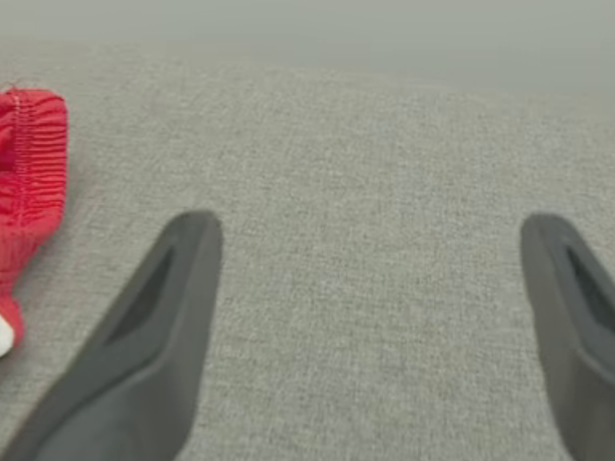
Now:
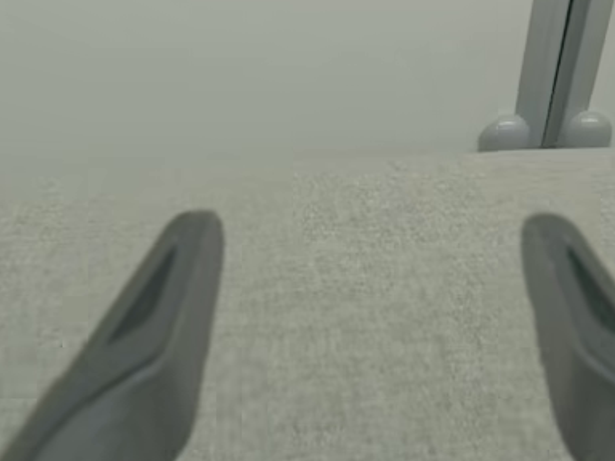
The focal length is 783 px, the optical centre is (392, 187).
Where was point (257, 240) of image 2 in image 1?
[578, 137]
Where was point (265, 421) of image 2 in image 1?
[600, 225]
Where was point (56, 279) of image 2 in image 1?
[461, 135]
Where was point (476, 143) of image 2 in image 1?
out of view
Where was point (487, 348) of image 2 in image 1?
out of view
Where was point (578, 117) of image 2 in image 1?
out of view
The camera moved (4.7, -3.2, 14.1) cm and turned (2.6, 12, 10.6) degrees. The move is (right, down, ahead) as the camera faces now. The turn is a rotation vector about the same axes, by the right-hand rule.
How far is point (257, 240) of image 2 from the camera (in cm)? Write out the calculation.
Same point in image 1: (578, 137)
Lens distortion: small
Corrected for the turn = (578, 137) rotated by (-2.6, -12, -10.6) degrees = (403, 156)
Disparity in x = 403 − 257 = 146 px
Pixels from centre = 403 − 392 = 11 px
Depth = (focal length × move right − pixels from centre × move ahead) / disparity = (783 × 4.7 − 11 × 14.1) / 146 = (3680.1 − 155.1) / 146 = 3525 / 146 = 24.1 cm
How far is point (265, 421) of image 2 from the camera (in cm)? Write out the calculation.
Same point in image 1: (600, 225)
Lens distortion: small
Corrected for the turn = (600, 225) rotated by (-2.6, -12, -10.6) degrees = (439, 236)
Disparity in y = 236 − 421 = -185 px
Pixels from centre = 236 − 187 = 49 px
Depth = (focal length × move down − pixels from centre × move ahead) / disparity = (783 × (-3.2) − 49 × 14.1) / (-185) = (-2505.6 − 690.9) / (-185) = -3196.5 / (-185) = 17.3 cm
